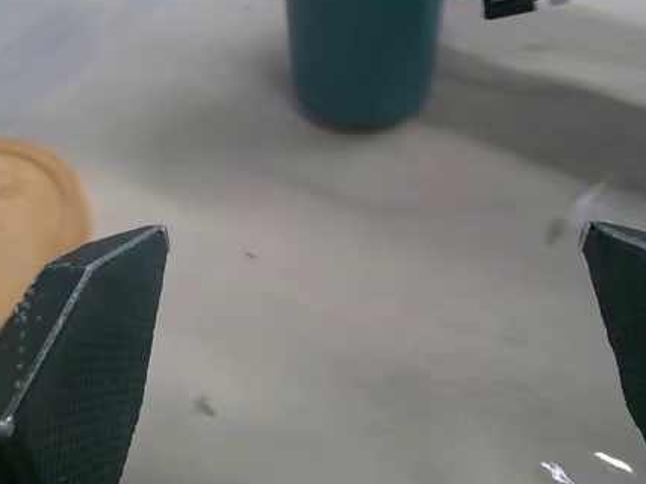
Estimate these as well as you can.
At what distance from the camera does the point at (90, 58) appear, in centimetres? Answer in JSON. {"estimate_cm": 33.4}
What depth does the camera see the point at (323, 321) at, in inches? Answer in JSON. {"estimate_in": 8.4}
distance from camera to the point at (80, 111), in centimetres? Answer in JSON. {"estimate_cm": 30.1}
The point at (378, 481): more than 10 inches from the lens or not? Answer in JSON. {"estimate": false}
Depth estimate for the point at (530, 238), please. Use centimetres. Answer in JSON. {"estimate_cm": 24.1}
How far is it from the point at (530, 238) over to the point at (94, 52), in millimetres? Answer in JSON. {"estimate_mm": 261}
